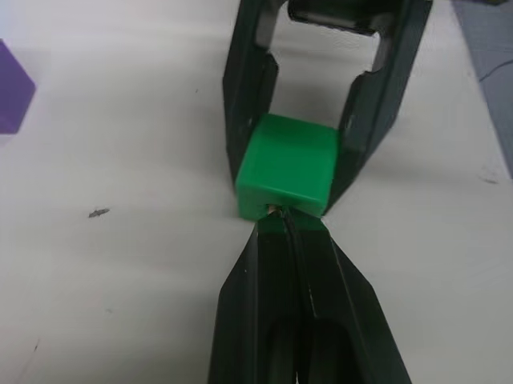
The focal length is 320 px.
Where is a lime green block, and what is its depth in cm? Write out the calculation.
Position in the image: (287, 167)
Endpoints: (242, 162), (331, 182)
Size in pixels = √((331 - 242)² + (182 - 162)²) = 91 px
True size ≈ 2.8 cm
Depth = focal length · true size / size in pixels = 320 · 2.8 / 91 = 9.8 cm
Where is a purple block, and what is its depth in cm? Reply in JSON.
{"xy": [17, 86], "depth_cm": 13.5}
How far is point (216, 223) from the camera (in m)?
0.12
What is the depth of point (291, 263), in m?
0.07
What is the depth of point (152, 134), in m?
0.14
